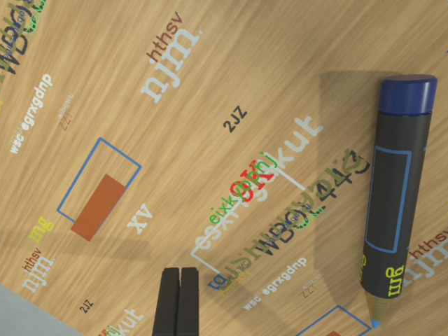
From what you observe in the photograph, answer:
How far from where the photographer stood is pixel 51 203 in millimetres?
161

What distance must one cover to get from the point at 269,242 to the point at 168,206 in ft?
0.18

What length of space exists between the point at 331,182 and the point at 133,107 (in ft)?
0.32

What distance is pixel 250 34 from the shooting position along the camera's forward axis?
12.2 centimetres

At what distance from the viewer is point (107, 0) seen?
0.12m

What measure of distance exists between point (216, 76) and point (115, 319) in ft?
0.53

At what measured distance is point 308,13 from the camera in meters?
0.12

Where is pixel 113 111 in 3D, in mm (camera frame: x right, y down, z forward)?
(-51, -26, 138)

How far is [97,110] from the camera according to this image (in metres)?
0.14

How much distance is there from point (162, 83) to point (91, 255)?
0.356 ft

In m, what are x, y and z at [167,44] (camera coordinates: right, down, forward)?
(-0.023, -0.051, 0.126)

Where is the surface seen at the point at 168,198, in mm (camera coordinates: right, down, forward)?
(-28, 15, 154)

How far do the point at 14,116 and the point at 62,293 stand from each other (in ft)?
0.37

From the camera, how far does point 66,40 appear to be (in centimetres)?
12.8

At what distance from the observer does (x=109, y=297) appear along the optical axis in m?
0.18

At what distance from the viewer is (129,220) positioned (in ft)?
0.53

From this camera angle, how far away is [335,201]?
14.7 centimetres
